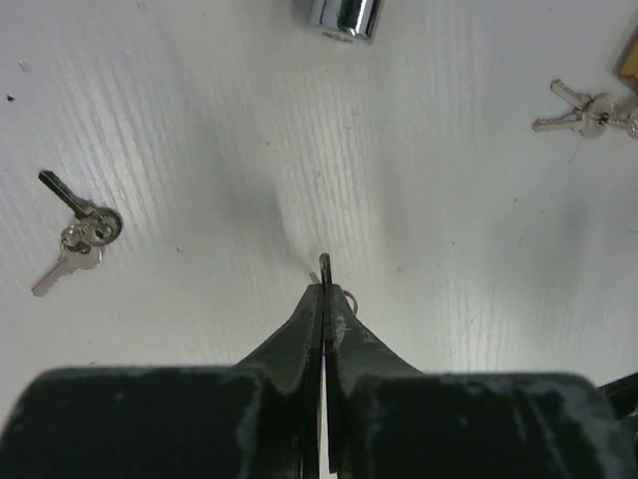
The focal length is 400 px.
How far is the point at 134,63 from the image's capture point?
0.14 m

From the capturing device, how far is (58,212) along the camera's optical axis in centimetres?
15.4

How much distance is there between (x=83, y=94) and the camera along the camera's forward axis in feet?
0.46

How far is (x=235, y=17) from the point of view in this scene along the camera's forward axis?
5.63 inches

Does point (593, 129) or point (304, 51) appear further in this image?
point (593, 129)

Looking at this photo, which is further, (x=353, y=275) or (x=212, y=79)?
(x=353, y=275)

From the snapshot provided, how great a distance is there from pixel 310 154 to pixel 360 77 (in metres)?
0.04

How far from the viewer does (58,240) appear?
15.8 cm

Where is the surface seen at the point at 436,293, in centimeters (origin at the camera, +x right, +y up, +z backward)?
(6.4, -2.9, -21.7)

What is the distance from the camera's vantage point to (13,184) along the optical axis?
5.78 inches

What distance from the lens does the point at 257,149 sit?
0.16 m

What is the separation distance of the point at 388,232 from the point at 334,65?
0.08 m

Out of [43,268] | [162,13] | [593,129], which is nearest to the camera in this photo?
[162,13]

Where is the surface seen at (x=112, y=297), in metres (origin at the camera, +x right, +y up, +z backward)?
(-0.088, -0.025, -0.173)

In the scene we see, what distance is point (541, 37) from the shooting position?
0.17m

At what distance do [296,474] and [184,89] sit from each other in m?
0.13

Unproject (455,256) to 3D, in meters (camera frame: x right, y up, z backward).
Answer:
(0.072, -0.009, -0.210)

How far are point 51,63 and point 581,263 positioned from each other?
27.6 cm

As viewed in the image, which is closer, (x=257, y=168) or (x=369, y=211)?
(x=257, y=168)

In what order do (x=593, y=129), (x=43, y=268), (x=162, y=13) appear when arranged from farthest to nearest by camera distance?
(x=593, y=129) → (x=43, y=268) → (x=162, y=13)

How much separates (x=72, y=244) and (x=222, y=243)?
0.186 ft

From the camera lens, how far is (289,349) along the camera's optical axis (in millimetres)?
88

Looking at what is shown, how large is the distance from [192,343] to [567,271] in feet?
0.70
